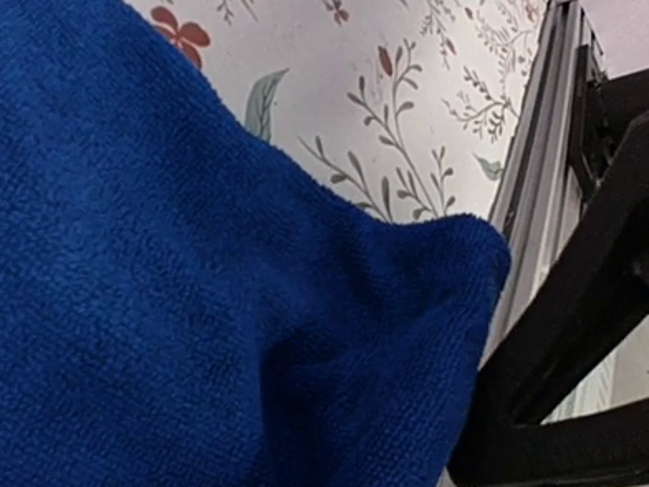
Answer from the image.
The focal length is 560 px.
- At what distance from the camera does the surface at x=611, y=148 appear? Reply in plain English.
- Looking through the camera, the surface at x=611, y=148 is about 385 millimeters away.
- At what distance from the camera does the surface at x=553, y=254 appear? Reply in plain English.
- Looking through the camera, the surface at x=553, y=254 is about 275 millimeters away.
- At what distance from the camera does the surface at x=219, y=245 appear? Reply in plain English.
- Looking through the camera, the surface at x=219, y=245 is about 107 millimeters away.
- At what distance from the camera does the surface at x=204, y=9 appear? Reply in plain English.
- Looking through the camera, the surface at x=204, y=9 is about 127 millimeters away.
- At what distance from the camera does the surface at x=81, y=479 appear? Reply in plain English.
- Looking through the camera, the surface at x=81, y=479 is about 73 millimeters away.
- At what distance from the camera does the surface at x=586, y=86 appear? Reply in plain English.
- Looking through the camera, the surface at x=586, y=86 is about 397 millimeters away.
